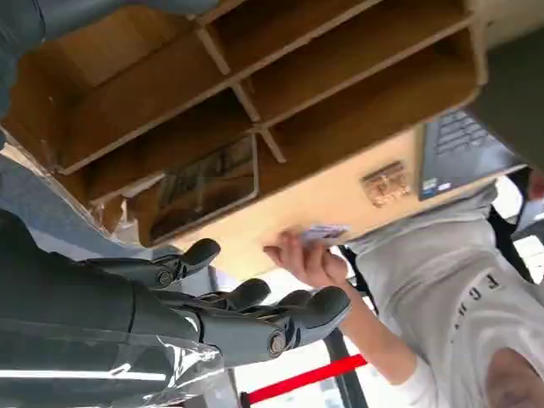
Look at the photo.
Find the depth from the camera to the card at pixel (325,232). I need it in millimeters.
584
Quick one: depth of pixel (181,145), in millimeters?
190
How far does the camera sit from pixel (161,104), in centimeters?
17.2
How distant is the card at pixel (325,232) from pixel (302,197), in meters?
0.120
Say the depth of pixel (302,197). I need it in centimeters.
48.5
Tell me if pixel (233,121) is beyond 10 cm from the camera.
yes
